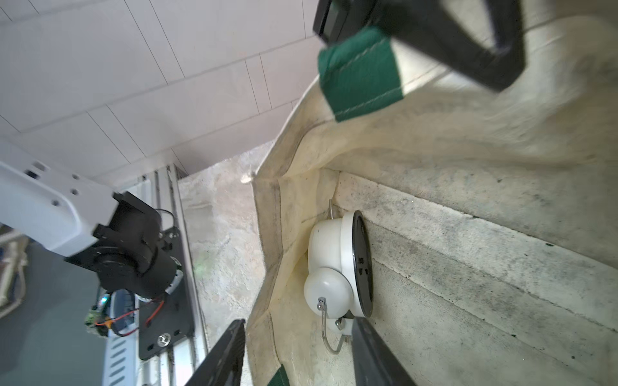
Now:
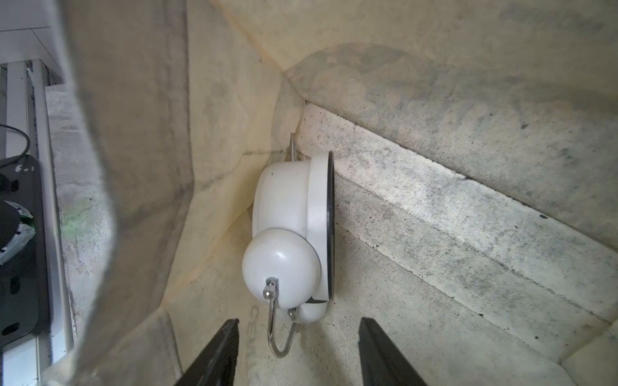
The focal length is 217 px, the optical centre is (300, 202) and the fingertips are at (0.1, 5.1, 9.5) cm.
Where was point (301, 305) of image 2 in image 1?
[345, 320]
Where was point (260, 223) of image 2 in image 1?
[312, 264]
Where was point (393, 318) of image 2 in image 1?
[427, 336]
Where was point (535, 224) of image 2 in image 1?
[543, 251]
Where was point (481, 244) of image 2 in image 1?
[496, 271]
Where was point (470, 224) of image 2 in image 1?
[483, 254]
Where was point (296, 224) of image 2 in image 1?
[335, 263]
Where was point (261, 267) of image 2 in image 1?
[315, 291]
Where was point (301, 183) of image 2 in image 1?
[336, 236]
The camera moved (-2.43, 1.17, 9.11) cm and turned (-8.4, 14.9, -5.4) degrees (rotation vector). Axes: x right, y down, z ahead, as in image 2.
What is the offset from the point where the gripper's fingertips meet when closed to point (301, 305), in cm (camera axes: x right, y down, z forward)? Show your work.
Match in image 1: (345, 320)
Lens distortion: small, but non-square pixels can throw off triangulation
Depth: about 16.0 cm
Right of the camera: about 0.1 cm
Down from the camera: about 7.1 cm
Offset = (right, down, depth) - fingertips = (0.1, 7.1, 16.0) - (0.1, 5.1, 9.5) = (0.0, 2.0, 6.5) cm
Between the fingers? no
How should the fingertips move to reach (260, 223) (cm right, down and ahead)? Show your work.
Match in image 1: (312, 264)
Lens distortion: small
With the camera's turn undone = (312, 264) rotated by (8.4, -14.9, 5.4) degrees = (251, 230)
Shift in x = 251 - 260 = -9 px, too small to triangulate
Depth: about 14.3 cm
Right of the camera = (x - centre x) * depth / focal length = (260 - 300) * 14.3 / 217 = -2.6 cm
Down from the camera = (y - centre y) * depth / focal length = (223 - 202) * 14.3 / 217 = 1.4 cm
Offset = (right, down, depth) - fingertips = (-2.6, 1.4, 14.3) - (0.1, 5.1, 9.5) = (-2.7, -3.7, 4.8) cm
Between the fingers? no
